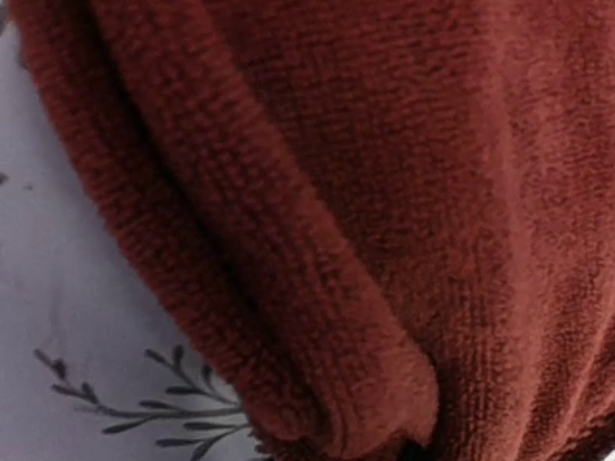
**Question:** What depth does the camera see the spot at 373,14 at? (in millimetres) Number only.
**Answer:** 68

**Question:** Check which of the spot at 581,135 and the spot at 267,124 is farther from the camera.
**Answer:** spot at 581,135

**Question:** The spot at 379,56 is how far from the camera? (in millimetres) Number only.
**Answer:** 70

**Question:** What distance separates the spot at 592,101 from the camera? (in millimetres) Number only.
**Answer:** 87

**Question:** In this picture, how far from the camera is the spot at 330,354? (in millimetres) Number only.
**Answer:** 70

